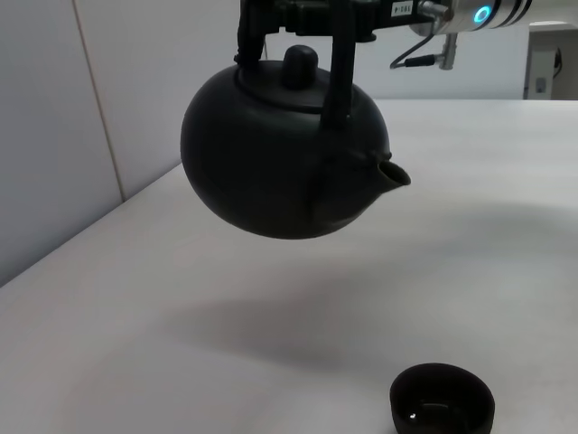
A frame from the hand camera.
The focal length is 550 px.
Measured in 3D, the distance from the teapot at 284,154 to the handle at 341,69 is 5.1 cm.
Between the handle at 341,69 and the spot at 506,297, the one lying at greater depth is the spot at 506,297.
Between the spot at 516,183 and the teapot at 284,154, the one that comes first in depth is the teapot at 284,154.
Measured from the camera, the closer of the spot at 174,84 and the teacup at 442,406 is the teacup at 442,406.
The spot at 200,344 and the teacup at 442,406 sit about 17.0 cm from each other.
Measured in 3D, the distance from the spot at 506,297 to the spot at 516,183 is 20.5 cm.
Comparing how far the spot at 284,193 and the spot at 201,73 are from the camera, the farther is the spot at 201,73.
